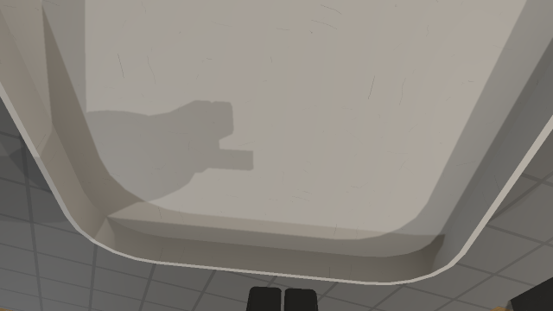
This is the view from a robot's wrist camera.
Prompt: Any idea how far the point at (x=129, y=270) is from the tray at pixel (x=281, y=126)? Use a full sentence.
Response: Between the point at (x=129, y=270) and the tray at pixel (x=281, y=126), the distance is 21.5 cm.

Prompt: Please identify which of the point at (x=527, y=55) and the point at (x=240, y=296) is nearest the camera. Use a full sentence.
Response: In the depth comparison of the point at (x=527, y=55) and the point at (x=240, y=296), the closer one is the point at (x=527, y=55).

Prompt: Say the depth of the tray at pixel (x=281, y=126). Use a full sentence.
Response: The picture puts the tray at pixel (x=281, y=126) at a depth of 21.9 cm.

